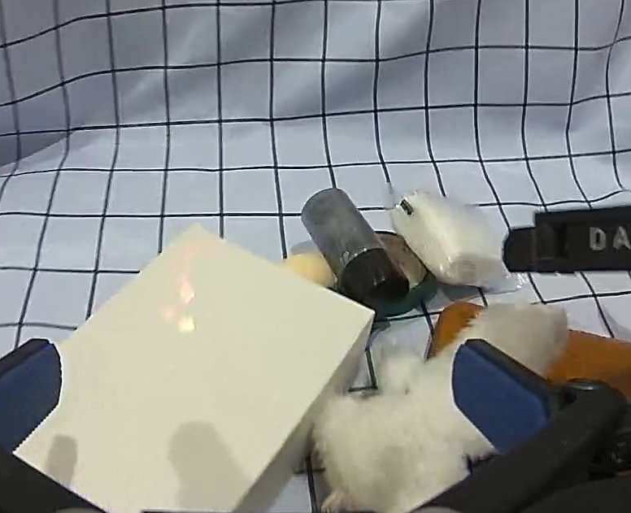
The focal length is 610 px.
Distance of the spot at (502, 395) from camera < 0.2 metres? yes
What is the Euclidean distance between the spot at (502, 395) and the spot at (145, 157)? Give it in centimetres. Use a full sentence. The straight-line distance between the spot at (502, 395) and the spot at (145, 157) is 31.3 centimetres.
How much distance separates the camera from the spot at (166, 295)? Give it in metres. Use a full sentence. The camera sees the spot at (166, 295) at a depth of 0.235 metres.
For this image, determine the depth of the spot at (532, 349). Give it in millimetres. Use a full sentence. The z-distance from the camera to the spot at (532, 349) is 224 millimetres.
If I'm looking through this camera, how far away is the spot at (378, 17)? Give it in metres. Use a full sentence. In camera coordinates, the spot at (378, 17) has a depth of 0.353 metres.
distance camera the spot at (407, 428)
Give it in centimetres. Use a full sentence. The estimated depth of the spot at (407, 428) from the camera is 20.9 centimetres.
